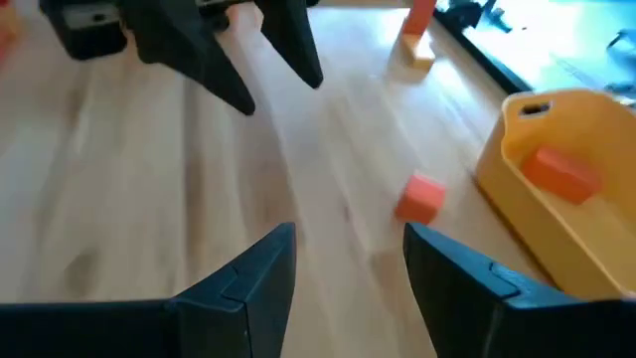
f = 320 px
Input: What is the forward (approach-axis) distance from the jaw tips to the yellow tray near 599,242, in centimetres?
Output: 16.0 cm more.
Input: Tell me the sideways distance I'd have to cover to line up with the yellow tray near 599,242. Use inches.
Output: 9.5 in to the right or so.
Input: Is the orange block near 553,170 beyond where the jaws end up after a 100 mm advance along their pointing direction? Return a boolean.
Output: true
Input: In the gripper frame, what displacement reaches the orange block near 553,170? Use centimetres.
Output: You'd move 20.9 cm to the right, 4.5 cm down and 19.7 cm forward.
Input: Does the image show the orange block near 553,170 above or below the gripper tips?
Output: The orange block near 553,170 appears above the gripper tips in the image.
